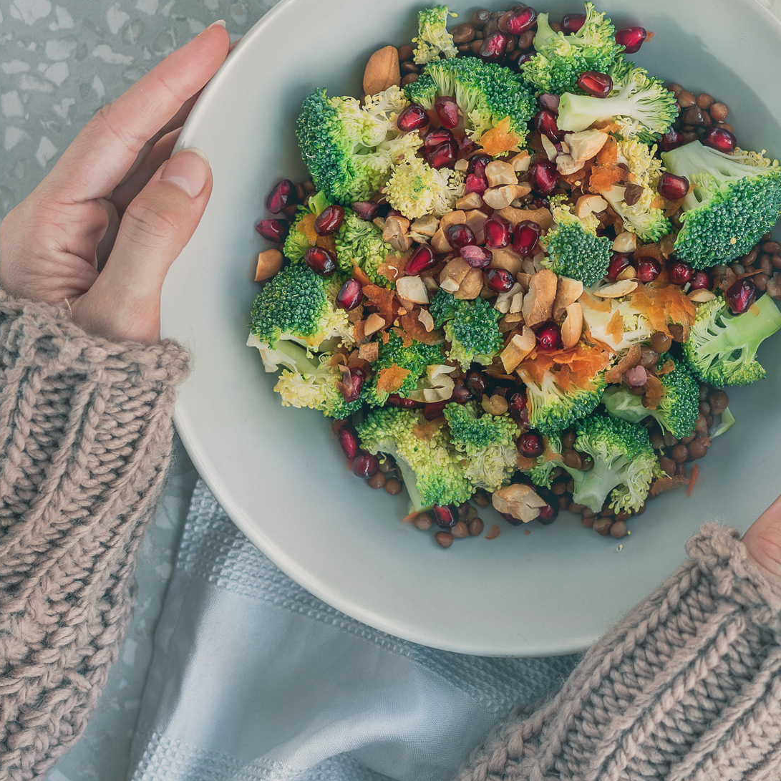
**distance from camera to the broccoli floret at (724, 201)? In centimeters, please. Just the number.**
45.7

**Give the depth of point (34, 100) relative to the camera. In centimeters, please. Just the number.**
52.3

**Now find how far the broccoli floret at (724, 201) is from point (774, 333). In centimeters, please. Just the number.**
4.9

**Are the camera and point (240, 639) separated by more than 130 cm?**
No.

